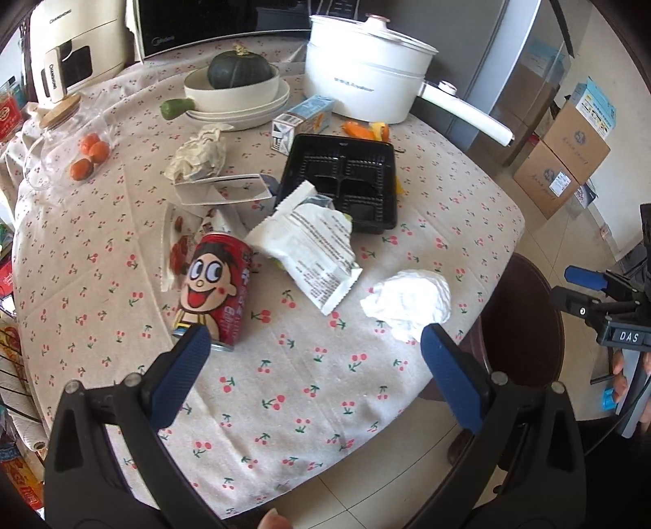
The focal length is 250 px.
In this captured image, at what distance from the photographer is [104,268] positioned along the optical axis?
19.9 cm

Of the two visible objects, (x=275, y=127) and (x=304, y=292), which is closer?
(x=304, y=292)

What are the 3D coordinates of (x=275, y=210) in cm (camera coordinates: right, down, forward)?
(-3.4, -4.0, 21.6)

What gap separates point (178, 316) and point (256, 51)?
0.523m

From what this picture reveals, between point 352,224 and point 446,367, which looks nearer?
point 446,367

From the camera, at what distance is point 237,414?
0.161 metres

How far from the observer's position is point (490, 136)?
0.352 metres

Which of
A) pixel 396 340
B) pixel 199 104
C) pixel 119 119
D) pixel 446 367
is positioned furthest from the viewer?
pixel 119 119

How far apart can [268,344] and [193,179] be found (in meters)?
0.193

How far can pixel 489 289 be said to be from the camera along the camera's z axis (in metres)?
0.240

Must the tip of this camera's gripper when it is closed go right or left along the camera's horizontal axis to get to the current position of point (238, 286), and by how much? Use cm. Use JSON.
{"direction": "left", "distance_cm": 5.6}

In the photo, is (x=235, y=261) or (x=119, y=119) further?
(x=119, y=119)

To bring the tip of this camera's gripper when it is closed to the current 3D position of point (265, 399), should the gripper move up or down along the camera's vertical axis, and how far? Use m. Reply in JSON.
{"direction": "down", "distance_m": 0.078}

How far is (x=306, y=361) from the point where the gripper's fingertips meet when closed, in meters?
0.081

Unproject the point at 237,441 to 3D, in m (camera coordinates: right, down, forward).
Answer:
(-0.061, 0.145, 0.150)

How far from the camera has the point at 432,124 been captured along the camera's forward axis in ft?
1.761

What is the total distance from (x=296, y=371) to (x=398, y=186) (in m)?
0.233

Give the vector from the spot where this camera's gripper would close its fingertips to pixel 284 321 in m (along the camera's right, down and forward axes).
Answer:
(-0.026, 0.021, 0.077)

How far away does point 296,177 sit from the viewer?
0.853ft

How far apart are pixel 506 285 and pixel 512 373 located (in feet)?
0.628

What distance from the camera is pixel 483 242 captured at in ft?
0.922

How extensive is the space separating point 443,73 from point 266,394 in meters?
0.698

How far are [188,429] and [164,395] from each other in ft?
0.442

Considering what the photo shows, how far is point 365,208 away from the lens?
0.850 ft

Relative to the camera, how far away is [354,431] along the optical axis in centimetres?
17.0

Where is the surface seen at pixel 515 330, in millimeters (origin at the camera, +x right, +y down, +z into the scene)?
(418, 155, 378)

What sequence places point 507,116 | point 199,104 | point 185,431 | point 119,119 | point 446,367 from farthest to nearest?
point 507,116 > point 119,119 > point 199,104 > point 185,431 > point 446,367
